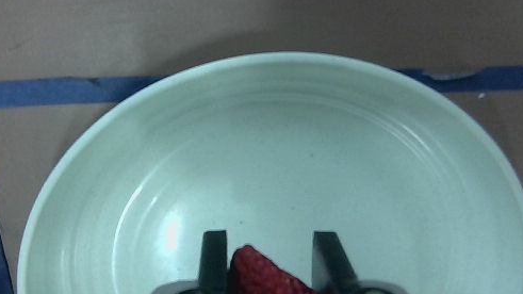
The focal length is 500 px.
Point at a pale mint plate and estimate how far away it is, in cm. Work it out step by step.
Pixel: (276, 147)
Edge pixels: (36, 201), (517, 179)
Size in the image = sqrt((517 - 36)**2 + (201 - 179)**2) = 482 px
Real size ~ 16.8 cm
Distance = focal length * real size / size in the image = 500 * 16.8 / 482 = 17.4 cm
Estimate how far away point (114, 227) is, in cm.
19.4
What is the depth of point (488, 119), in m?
0.19
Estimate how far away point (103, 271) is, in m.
0.20
